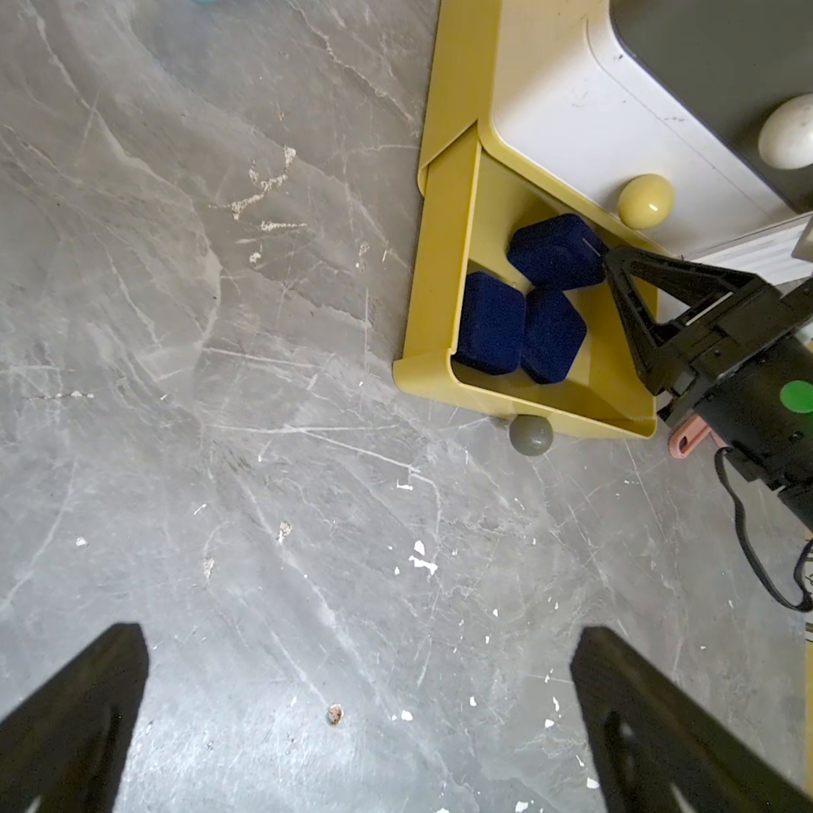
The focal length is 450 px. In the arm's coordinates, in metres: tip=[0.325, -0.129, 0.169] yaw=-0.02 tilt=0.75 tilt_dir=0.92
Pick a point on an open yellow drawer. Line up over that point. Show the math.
Open yellow drawer: at (437, 282)
Where the gripper would land: (203, 532)
Error right in the image ≈ 0.126 m
Error up in the image ≈ 0.134 m
Image right, in the arm's axes = (cos(yaw), sin(yaw)) = (cos(-0.02), sin(-0.02)) = (1.000, -0.020)
Image up, in the arm's axes = (-sin(yaw), cos(yaw)) = (0.020, 1.000)
Move = error right × image right + error up × image up = 0.126 × (1.000, -0.020) + 0.134 × (0.020, 1.000) = (0.129, 0.131) m
New position = tip + move = (0.325, -0.129) + (0.129, 0.131) = (0.454, 0.002) m
Distance to move = √(0.129² + 0.131²) = 0.184 m
Lined up to begin with (within 0.02 m)? 0.184 ≥ 0.02, so no
